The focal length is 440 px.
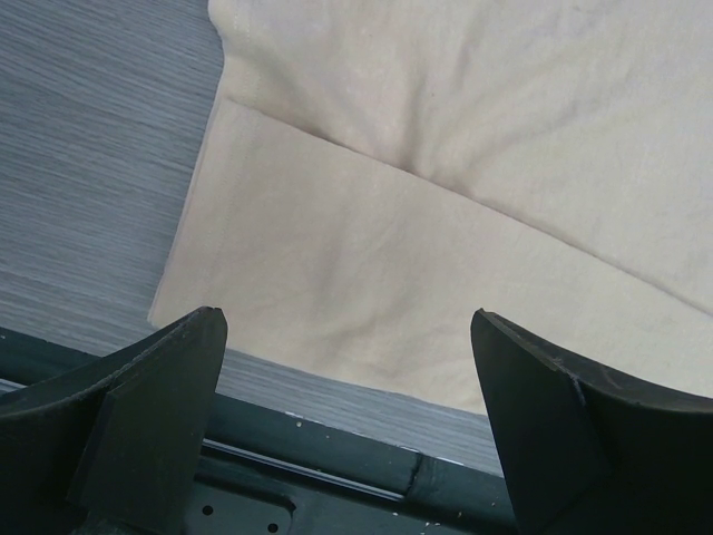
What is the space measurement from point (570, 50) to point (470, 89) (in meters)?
0.064

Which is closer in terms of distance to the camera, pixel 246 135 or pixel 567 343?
pixel 246 135

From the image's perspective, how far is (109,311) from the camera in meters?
0.247

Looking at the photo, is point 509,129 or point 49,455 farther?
point 509,129

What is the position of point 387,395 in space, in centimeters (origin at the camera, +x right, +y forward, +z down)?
(1.8, 26.6, 7.6)

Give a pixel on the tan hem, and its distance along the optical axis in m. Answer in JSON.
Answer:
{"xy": [368, 279], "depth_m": 0.255}

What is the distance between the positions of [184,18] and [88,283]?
155mm

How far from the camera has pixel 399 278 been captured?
25.7 centimetres

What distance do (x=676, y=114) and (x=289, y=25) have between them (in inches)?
9.20

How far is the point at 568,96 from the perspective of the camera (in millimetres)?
254

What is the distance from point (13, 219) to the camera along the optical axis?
237 millimetres

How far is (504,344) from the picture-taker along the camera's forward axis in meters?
0.120

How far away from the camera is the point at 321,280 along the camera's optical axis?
0.826 feet

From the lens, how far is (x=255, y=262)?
9.72 inches

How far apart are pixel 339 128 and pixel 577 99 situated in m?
0.141

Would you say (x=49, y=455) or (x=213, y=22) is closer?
(x=49, y=455)

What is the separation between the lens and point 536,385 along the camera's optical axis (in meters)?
0.099

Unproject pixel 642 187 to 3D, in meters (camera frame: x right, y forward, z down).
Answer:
(0.173, 0.263, -0.050)
